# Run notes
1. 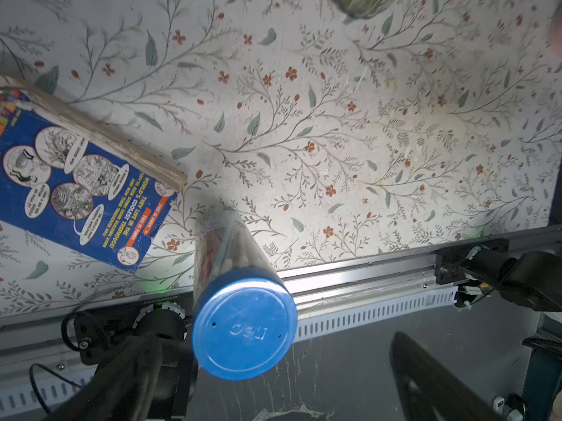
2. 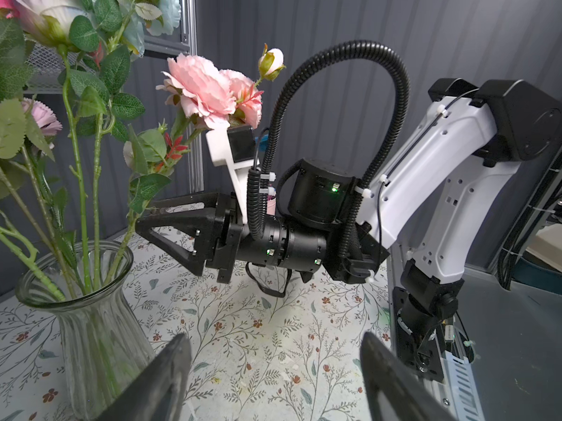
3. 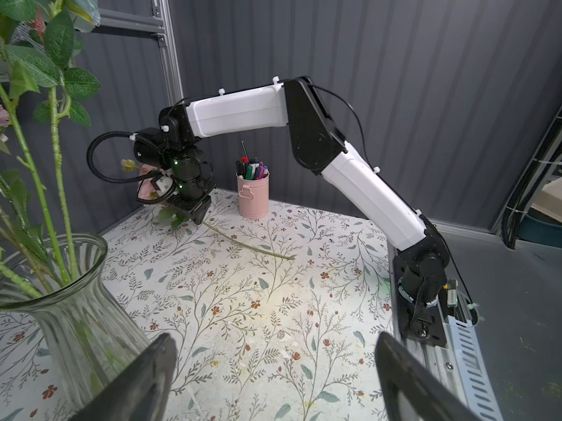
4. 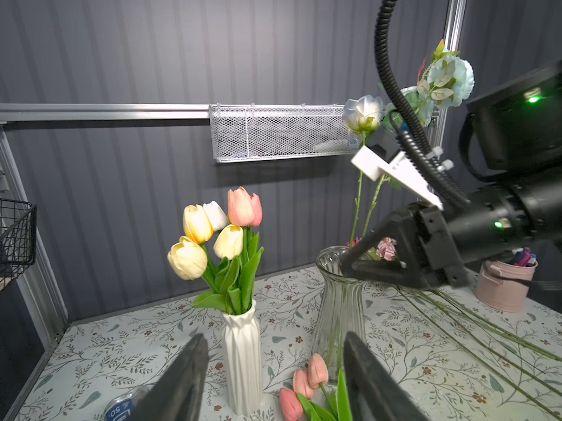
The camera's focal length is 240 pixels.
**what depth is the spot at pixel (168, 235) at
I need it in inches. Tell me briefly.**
24.0 in, roughly.

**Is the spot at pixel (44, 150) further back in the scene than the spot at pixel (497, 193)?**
yes

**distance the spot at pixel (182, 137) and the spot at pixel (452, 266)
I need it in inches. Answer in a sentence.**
My estimate is 22.2 in.

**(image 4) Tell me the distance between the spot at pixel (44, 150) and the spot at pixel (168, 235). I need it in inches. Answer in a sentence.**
They're about 11.8 in apart.

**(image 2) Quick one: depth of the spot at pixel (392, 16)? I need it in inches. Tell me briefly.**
Looks like 22.2 in.

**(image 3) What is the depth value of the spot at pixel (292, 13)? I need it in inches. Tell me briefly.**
Roughly 23.2 in.

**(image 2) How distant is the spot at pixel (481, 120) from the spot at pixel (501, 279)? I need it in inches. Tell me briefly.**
About 24.0 in apart.

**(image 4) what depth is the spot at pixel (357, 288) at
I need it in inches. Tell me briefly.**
Looks like 14.8 in.

